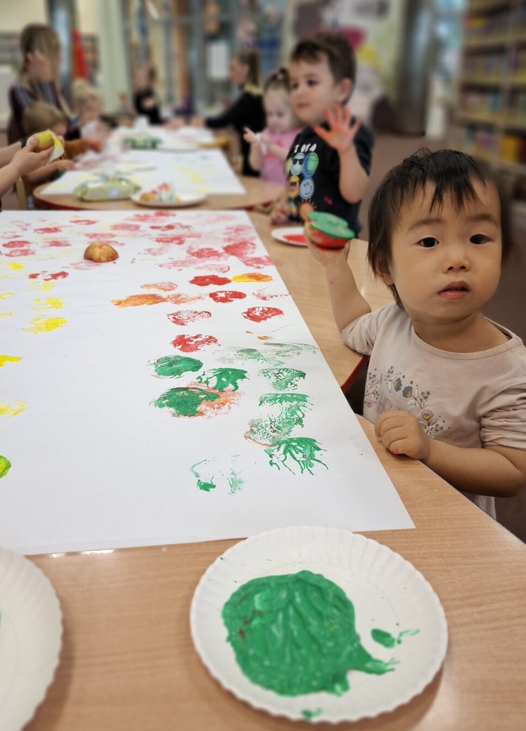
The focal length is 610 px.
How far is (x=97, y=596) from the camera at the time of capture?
1.64ft

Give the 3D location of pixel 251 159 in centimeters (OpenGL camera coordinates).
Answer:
(-4, 77, -225)

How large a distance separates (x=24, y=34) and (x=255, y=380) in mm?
2445

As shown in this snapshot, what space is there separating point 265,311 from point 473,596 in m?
0.64

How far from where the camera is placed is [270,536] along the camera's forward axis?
54 cm

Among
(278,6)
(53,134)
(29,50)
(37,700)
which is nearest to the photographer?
(37,700)

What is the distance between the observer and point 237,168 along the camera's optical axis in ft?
9.71

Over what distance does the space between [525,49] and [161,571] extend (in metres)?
5.69

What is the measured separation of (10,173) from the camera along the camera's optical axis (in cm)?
160

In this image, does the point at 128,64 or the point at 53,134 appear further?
the point at 128,64

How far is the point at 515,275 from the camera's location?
3.97 meters

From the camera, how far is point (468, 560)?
0.55 m

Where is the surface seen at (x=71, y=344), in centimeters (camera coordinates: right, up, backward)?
(-29, 3, -91)

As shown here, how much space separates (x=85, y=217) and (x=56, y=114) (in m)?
0.90

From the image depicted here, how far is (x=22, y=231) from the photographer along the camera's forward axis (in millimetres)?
1524

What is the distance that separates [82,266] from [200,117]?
336 centimetres

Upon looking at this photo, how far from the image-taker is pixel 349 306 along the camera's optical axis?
102 cm

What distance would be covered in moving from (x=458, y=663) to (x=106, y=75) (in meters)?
11.4

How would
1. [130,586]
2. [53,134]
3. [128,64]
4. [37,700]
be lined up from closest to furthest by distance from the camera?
[37,700] < [130,586] < [53,134] < [128,64]

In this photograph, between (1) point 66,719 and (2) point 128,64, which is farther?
(2) point 128,64

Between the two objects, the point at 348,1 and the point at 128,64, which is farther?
the point at 128,64

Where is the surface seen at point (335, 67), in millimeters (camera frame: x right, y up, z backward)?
(213, 872, -1768)

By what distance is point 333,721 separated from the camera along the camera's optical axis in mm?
397
